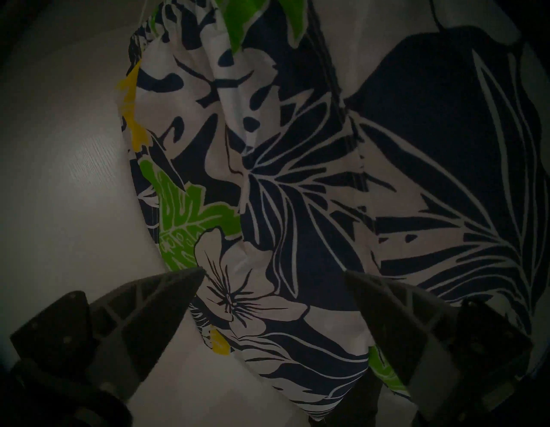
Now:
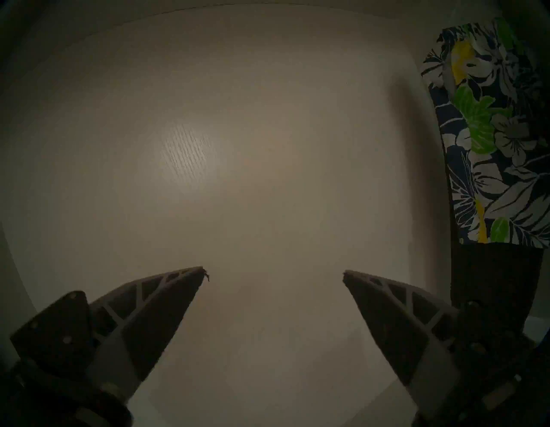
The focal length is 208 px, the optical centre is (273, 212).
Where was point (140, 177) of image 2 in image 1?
out of view
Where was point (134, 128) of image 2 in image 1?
out of view
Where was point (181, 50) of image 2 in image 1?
out of view
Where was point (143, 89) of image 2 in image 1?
out of view
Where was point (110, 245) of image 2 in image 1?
out of view
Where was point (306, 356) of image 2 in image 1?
out of view
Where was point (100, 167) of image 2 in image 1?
out of view
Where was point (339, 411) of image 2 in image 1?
out of view
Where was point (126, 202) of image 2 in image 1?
out of view
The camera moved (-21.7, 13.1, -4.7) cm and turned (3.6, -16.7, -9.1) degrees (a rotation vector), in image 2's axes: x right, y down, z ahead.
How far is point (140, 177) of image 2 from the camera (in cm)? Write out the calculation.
Match in image 1: out of view, so can't triangulate
Estimated depth ~ 26.3 cm
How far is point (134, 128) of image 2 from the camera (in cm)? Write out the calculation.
Match in image 1: out of view, so can't triangulate
Estimated depth ~ 25.6 cm
